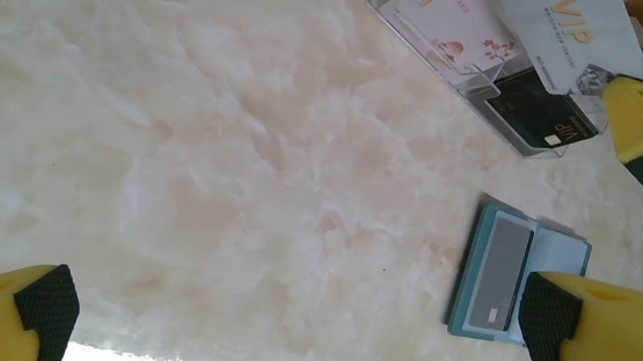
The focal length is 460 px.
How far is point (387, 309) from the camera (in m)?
0.320
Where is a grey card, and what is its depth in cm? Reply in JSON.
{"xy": [499, 274], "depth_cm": 35.9}
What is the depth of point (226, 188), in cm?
26.1
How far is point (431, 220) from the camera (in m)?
0.334
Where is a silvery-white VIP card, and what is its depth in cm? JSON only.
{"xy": [562, 19], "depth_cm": 23.2}
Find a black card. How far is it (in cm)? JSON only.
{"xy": [540, 116], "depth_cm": 33.3}
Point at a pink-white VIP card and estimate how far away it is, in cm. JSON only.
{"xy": [447, 19], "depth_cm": 29.0}
